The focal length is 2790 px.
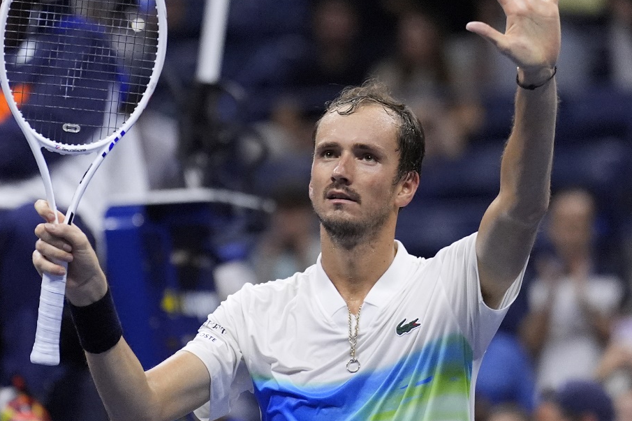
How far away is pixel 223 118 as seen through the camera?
431 inches

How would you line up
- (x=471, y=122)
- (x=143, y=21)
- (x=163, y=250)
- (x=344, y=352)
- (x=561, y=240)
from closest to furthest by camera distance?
(x=344, y=352)
(x=143, y=21)
(x=163, y=250)
(x=561, y=240)
(x=471, y=122)

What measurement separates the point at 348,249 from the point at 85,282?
0.71 meters

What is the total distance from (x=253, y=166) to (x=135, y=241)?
5.13 feet

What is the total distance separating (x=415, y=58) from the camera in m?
18.6

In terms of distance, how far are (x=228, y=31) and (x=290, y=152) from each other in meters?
3.85

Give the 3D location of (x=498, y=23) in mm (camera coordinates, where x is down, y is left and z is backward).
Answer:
(-1314, -1277, -19536)

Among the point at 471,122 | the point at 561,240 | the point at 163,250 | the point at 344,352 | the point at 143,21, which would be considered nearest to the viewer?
the point at 344,352

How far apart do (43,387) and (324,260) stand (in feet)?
8.19

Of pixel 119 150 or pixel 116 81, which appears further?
pixel 119 150

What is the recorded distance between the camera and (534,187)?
581cm

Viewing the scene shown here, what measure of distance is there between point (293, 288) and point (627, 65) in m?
12.4

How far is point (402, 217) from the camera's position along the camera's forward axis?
17.9 metres

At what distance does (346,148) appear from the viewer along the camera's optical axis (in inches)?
245

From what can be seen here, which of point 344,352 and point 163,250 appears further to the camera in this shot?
point 163,250

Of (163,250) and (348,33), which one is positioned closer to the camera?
(163,250)

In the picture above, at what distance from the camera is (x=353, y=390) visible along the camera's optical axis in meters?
6.05

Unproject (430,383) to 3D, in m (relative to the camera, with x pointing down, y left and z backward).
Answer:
(0.37, -0.25, -6.05)

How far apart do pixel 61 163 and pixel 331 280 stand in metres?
3.28

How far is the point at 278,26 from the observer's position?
21.9 metres

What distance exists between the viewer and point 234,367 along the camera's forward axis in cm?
634

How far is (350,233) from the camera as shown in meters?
6.21

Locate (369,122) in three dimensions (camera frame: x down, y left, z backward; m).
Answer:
(-0.20, -0.12, -6.27)
